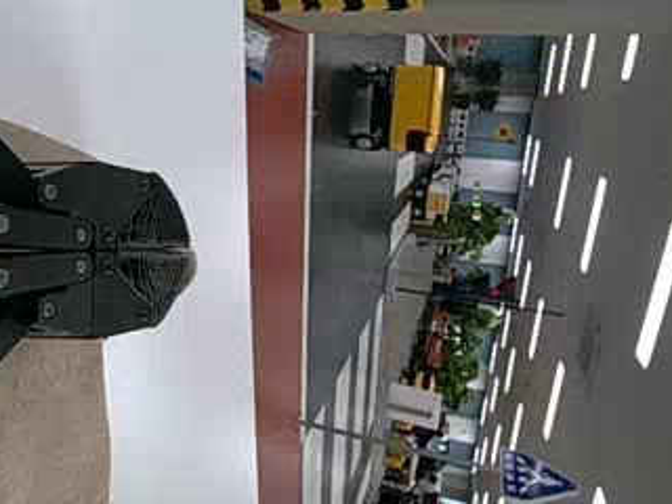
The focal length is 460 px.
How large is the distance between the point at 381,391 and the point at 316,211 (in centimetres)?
488.1

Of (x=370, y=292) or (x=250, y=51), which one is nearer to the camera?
(x=250, y=51)

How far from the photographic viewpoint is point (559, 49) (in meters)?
10.204

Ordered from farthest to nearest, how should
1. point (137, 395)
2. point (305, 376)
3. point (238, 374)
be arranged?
point (305, 376)
point (238, 374)
point (137, 395)

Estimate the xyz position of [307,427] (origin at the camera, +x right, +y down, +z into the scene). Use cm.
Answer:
(-24.1, 149.4, 387.3)

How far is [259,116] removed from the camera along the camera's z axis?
235.3 centimetres

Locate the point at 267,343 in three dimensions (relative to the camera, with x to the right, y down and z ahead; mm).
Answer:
(-429, 576, 2873)

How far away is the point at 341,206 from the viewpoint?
13.434 ft

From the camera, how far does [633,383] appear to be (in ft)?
13.087

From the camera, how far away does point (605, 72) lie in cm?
621.8

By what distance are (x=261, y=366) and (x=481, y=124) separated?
13.374 m

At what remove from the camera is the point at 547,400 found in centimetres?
718.0

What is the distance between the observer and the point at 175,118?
43.9cm

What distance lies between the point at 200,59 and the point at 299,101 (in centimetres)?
251.9

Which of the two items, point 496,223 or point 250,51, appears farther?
point 496,223

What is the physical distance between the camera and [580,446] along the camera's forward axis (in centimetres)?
520.3

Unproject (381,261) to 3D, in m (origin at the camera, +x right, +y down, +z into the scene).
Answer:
(0.630, 0.132, 6.361)

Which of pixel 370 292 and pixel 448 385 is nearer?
pixel 370 292

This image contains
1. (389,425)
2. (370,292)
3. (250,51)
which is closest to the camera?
(250,51)

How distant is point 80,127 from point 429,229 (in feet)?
28.312

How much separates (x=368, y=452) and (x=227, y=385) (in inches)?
273.76

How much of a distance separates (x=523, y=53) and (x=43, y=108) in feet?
48.669

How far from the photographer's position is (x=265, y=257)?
2.675 meters
